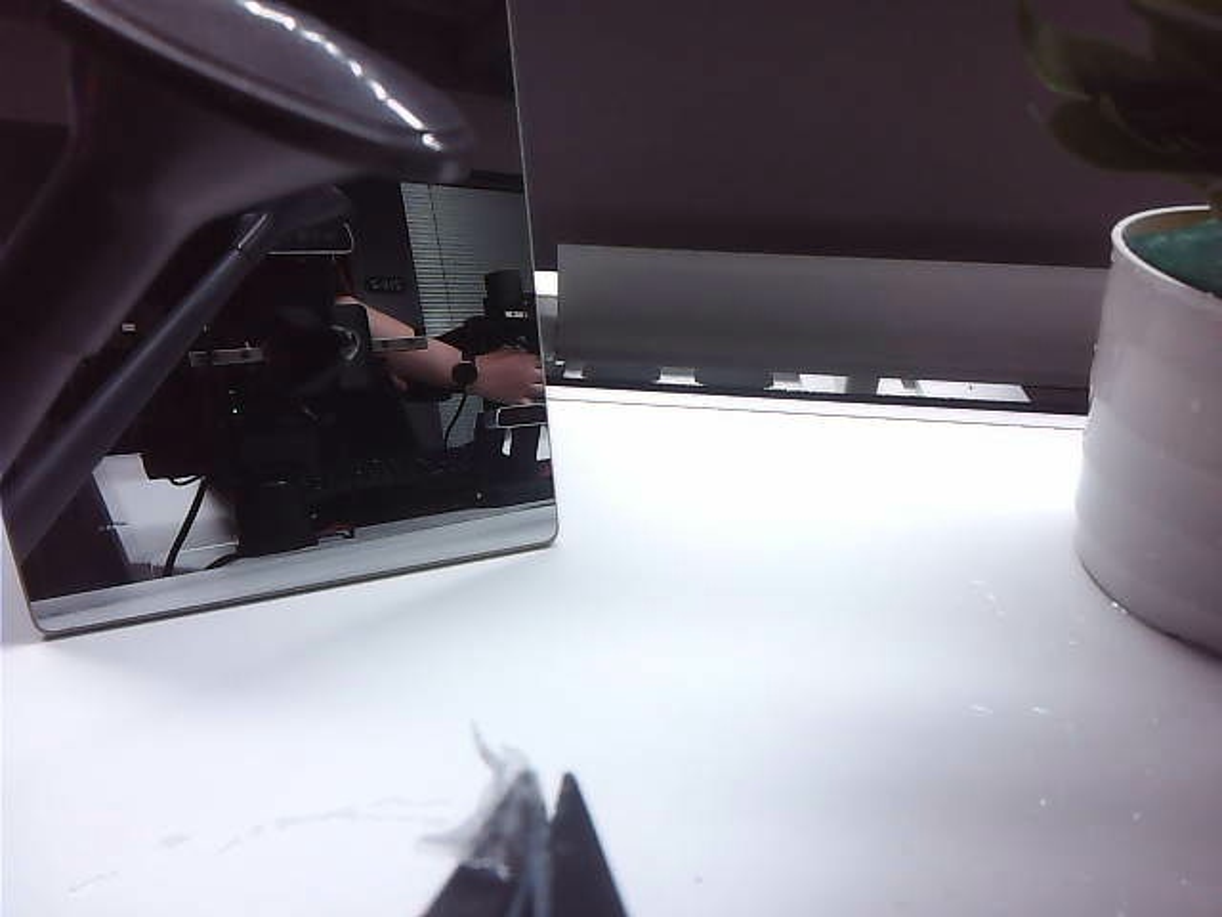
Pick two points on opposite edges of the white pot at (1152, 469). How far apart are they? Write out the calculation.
True size ≈ 15.6 cm
Edge pixels: (1149, 213), (1149, 623)
Size in pixels = 623 − 213 = 410 px
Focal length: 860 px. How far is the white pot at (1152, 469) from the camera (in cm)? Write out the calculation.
Distance = focal length × true size / size in pixels = 860 × 15.6 / 410 = 32.7 cm
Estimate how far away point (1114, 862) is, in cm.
25.1
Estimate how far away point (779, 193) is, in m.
0.566
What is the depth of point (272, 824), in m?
0.257
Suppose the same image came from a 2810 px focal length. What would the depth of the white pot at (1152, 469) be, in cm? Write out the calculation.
Distance = focal length × true size / size in pixels = 2810 × 15.6 / 410 = 106.9 cm
